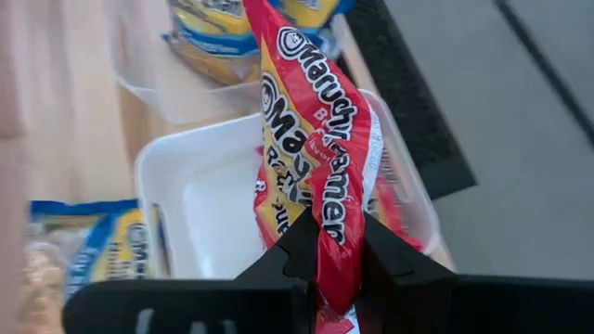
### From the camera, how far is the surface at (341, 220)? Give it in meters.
about 0.081 meters

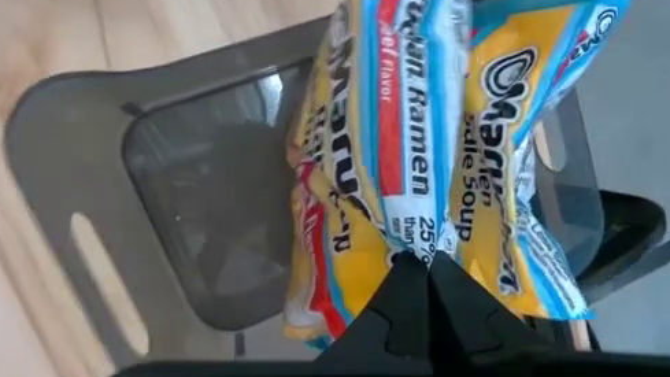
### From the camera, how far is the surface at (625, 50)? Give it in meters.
about 1.184 meters

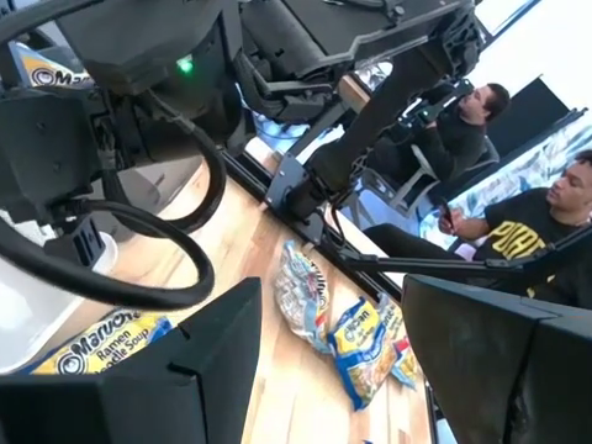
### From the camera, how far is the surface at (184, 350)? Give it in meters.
about 0.067 meters

